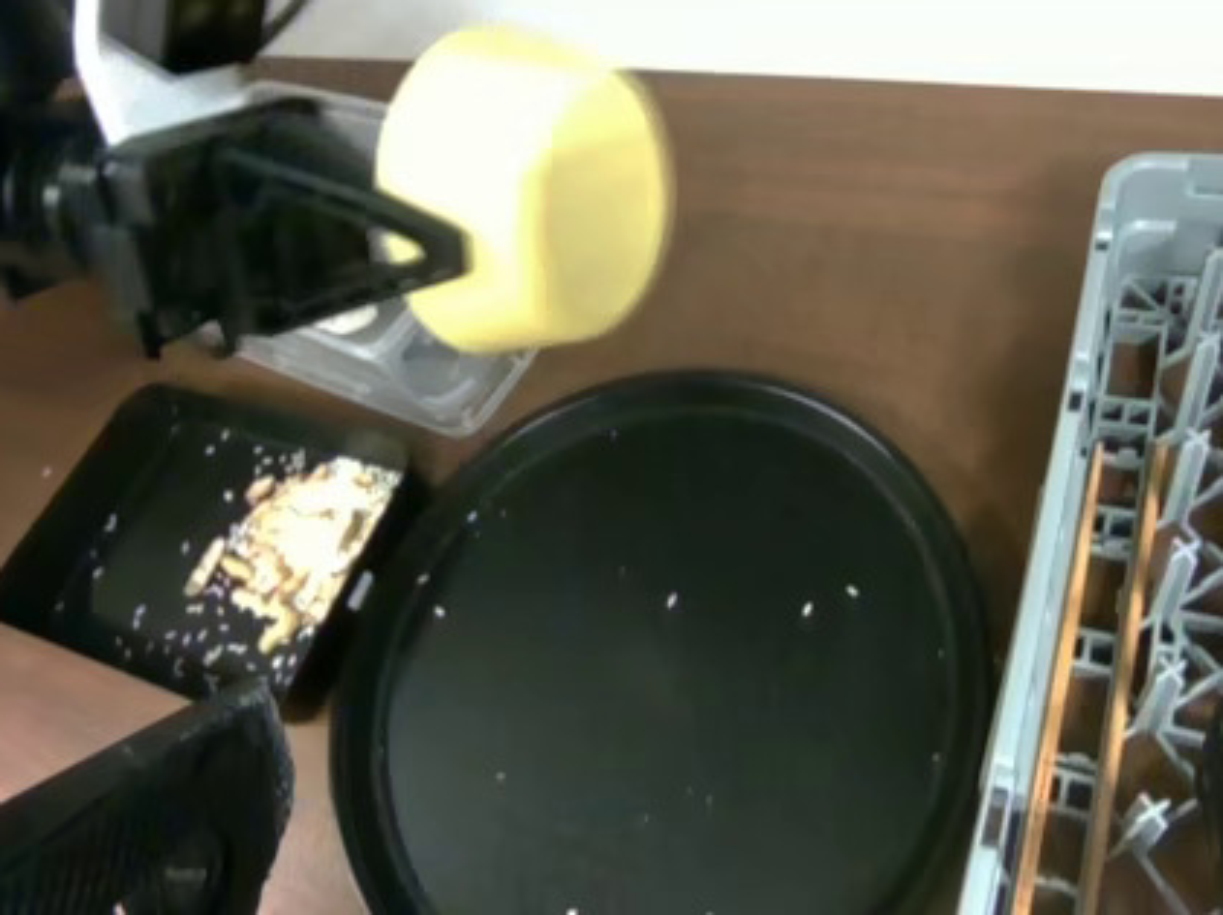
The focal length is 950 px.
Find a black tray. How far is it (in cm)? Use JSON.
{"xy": [140, 509], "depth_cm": 67.7}
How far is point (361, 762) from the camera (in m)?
0.522
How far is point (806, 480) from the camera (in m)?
0.553
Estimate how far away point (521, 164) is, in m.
0.295
